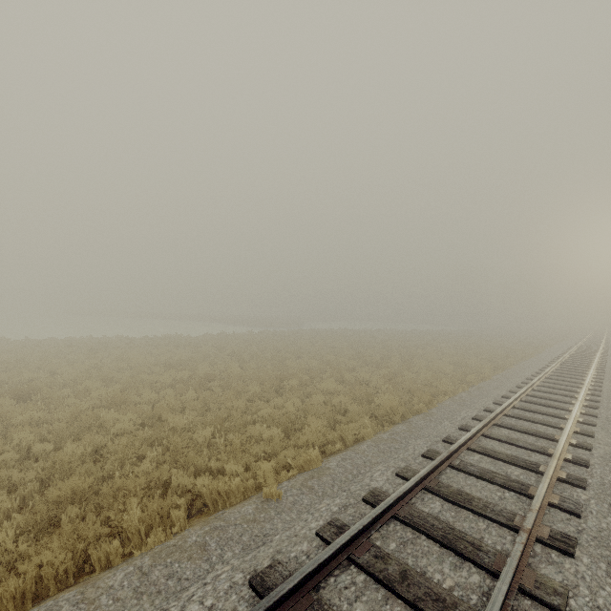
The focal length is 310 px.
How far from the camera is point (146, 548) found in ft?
13.6

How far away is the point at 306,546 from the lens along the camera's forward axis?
3947mm

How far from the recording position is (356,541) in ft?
12.9

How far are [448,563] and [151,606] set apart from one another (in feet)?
11.3

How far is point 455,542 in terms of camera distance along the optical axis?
158 inches

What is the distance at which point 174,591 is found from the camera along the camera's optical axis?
3.43 metres

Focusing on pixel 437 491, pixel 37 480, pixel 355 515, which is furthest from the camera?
pixel 37 480

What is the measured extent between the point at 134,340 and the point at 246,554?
75.8 ft

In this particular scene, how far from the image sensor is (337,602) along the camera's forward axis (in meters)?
3.23

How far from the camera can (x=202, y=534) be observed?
4.29 m

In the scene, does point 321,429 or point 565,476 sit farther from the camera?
point 321,429

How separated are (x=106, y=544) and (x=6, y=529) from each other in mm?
1800

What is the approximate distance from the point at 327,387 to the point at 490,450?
6323 millimetres

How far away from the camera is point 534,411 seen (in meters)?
9.44

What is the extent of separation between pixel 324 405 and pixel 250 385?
3.75m

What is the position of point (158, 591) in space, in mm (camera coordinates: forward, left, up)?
(3428, 1655, -3208)

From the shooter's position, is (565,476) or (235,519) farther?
(565,476)

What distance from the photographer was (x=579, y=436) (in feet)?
25.5

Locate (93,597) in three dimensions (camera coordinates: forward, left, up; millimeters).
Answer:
(3332, 2317, -3181)

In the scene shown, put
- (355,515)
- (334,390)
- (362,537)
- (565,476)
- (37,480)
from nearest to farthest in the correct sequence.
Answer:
(362,537)
(355,515)
(565,476)
(37,480)
(334,390)
